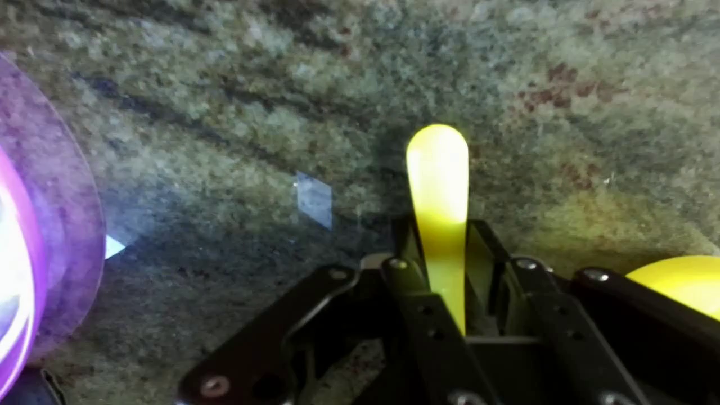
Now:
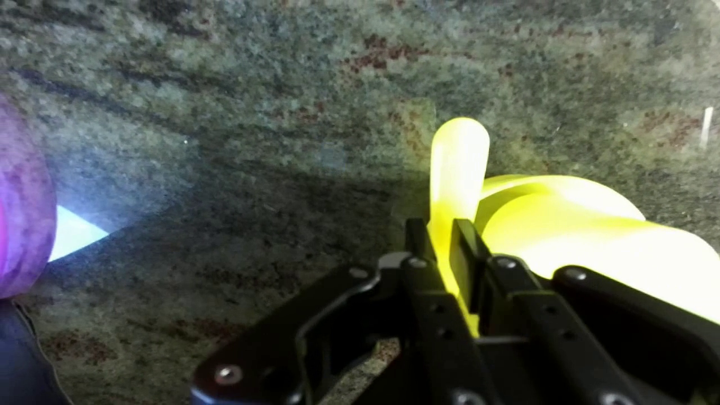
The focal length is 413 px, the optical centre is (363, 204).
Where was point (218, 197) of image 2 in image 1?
[325, 255]
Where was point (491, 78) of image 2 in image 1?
[699, 129]
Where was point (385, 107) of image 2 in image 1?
[558, 156]
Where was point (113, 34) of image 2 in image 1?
[221, 38]
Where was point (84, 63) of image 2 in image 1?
[176, 74]
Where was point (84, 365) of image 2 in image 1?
out of view
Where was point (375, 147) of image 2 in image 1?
[536, 205]
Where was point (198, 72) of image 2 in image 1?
[325, 97]
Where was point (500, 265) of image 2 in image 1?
on the gripper
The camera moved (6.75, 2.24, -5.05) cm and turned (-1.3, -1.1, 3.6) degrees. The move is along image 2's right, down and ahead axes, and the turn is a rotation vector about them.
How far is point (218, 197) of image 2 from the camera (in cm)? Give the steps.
In image 1: (325, 255)
Lens distortion: small
Corrected for the turn = (325, 255) rotated by (1.3, 1.1, -3.6) degrees = (336, 247)
Disparity in x = 336 - 218 = 118 px
Pixels from centre = 336 - 363 = -27 px
Depth = (focal length * move right - pixels from centre * move ahead) / disparity = (413 * 6.75 - (-27) * (-5.05)) / 118 = (2787.75 - 136.35) / 118 = 2651.4 / 118 = 22.5 cm
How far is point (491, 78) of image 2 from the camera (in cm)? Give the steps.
In image 1: (699, 129)
Lens distortion: small
Corrected for the turn = (699, 129) rotated by (1.3, 1.1, -3.6) degrees = (708, 96)
Disparity in x = 708 - 491 = 217 px
Pixels from centre = 708 - 363 = 345 px
Depth = (focal length * move right - pixels from centre * move ahead) / disparity = (413 * 6.75 - 345 * (-5.05)) / 217 = (2787.75 - (-1742.25)) / 217 = 4530 / 217 = 20.9 cm
